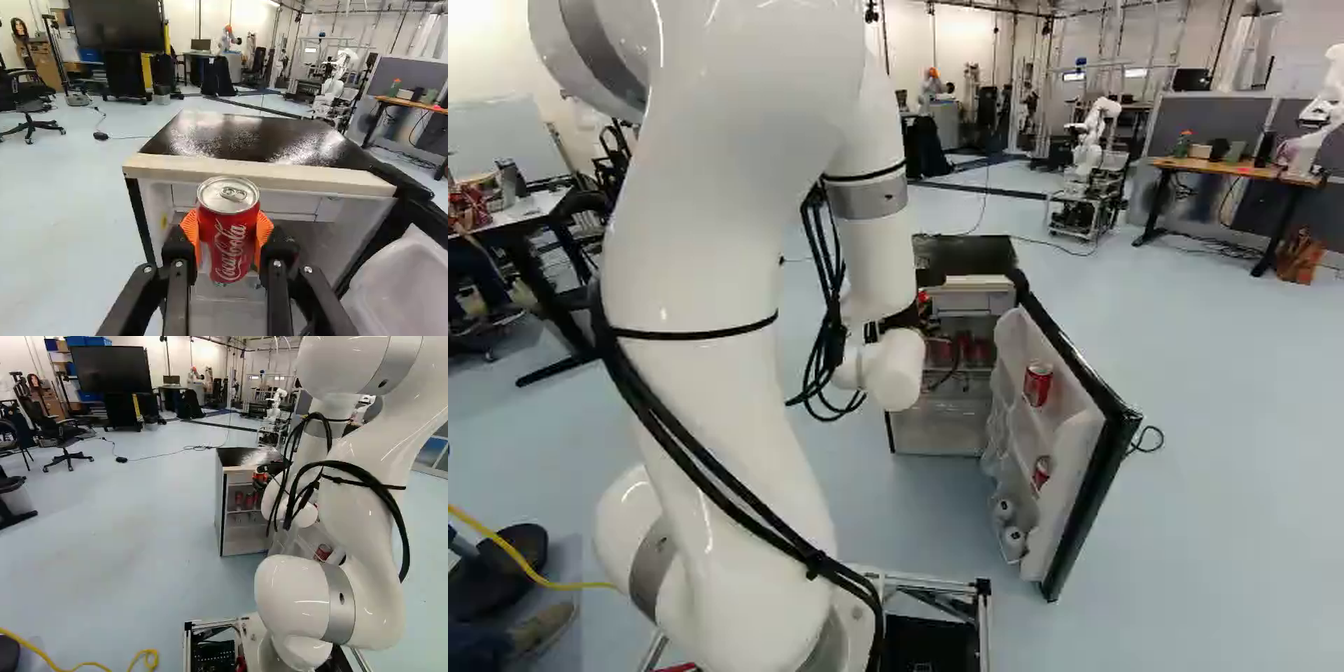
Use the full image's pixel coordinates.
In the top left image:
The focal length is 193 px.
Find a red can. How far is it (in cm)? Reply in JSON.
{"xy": [228, 234], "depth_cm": 17.0}
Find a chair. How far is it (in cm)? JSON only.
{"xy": [29, 98], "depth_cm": 185.2}
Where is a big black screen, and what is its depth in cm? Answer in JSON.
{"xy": [117, 21], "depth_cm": 296.1}
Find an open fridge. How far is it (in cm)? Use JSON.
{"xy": [271, 176], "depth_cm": 30.3}
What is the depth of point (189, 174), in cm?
30.1
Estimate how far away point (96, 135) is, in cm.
231.4
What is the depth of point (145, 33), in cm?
302.8
